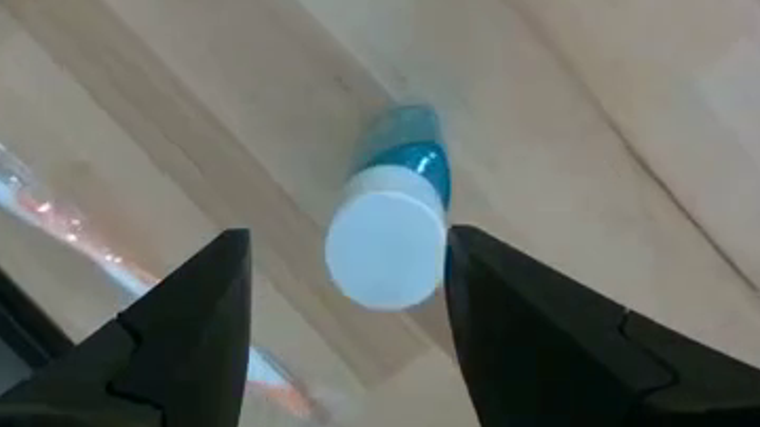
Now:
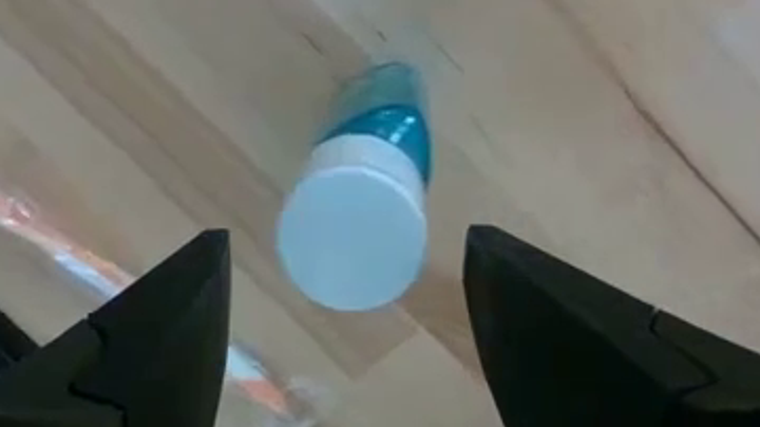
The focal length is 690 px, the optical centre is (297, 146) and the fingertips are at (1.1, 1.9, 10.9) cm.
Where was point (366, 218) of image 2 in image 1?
[401, 231]
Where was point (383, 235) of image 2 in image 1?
[412, 251]
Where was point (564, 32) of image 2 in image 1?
[564, 82]
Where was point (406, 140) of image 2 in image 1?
[430, 171]
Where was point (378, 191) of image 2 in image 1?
[412, 213]
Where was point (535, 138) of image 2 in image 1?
[536, 173]
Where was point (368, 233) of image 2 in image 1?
[403, 243]
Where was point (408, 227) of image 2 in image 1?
[434, 244]
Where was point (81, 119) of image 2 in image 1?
[135, 145]
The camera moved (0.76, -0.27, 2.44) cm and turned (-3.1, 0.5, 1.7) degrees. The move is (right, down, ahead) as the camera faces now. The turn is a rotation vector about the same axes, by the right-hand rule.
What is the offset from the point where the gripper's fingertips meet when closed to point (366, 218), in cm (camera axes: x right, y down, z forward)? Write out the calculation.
In image 1: (401, 231)
Lens distortion: small
Corrected for the turn = (401, 231) rotated by (3.1, -0.5, -1.7) degrees = (396, 190)
Parallax in x = 396 - 366 = 30 px
Pixels from centre = 396 - 297 = 99 px
Depth = (focal length * move right - pixels from centre * move ahead) / parallax = (690 * 0.76 - 99 * 2.44) / 30 = (524.4 - 241.56) / 30 = 282.84 / 30 = 9.4 cm
Right of the camera = (x - centre x) * depth / focal length = (366 - 297) * 9.4 / 690 = 0.9 cm
Down from the camera = (y - centre y) * depth / focal length = (218 - 146) * 9.4 / 690 = 1.0 cm
From the fingertips = (right, down, depth) - fingertips = (0.9, 1.0, 9.4) - (1.1, 1.9, 10.9) = (-0.2, -0.9, -1.5) cm
Between the fingers? maybe
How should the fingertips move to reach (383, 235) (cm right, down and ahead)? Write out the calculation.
In image 1: (412, 251)
Lens distortion: small
Corrected for the turn = (412, 251) rotated by (3.1, -0.5, -1.7) degrees = (408, 210)
Parallax in x = 408 - 383 = 25 px
Pixels from centre = 408 - 297 = 111 px
Depth = (focal length * move right - pixels from centre * move ahead) / parallax = (690 * 0.76 - 111 * 2.44) / 25 = (524.4 - 270.84) / 25 = 253.56 / 25 = 10.1 cm
Right of the camera = (x - centre x) * depth / focal length = (383 - 297) * 10.1 / 690 = 1.3 cm
Down from the camera = (y - centre y) * depth / focal length = (235 - 146) * 10.1 / 690 = 1.3 cm
From the fingertips = (right, down, depth) - fingertips = (1.3, 1.3, 10.1) - (1.1, 1.9, 10.9) = (0.2, -0.6, -0.8) cm
Between the fingers? yes
